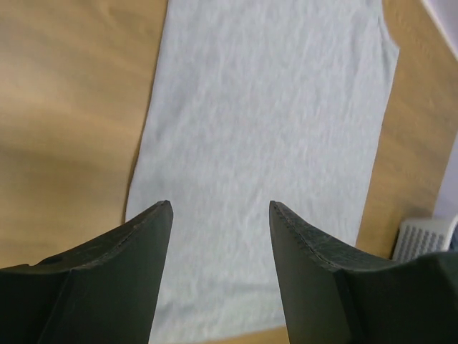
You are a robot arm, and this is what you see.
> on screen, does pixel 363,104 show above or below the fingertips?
above
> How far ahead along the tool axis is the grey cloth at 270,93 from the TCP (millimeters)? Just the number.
221
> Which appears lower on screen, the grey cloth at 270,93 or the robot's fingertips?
the robot's fingertips
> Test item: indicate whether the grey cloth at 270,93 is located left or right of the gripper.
right
